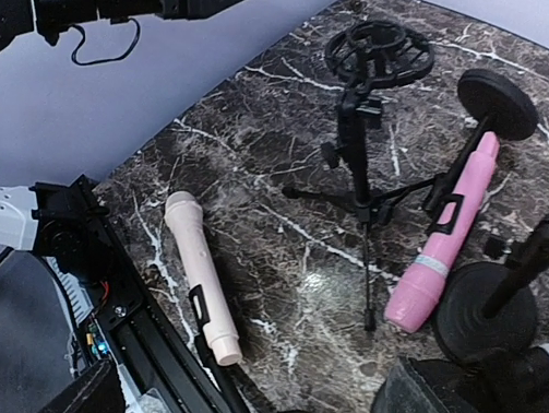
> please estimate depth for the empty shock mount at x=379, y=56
28.1 cm
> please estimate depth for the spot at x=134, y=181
56.6 cm
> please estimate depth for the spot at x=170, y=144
59.0 cm
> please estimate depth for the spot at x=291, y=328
37.9 cm
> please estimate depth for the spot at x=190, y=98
67.7 cm
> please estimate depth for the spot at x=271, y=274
41.9 cm
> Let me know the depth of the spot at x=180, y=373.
37.9 cm
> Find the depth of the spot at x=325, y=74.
57.7 cm
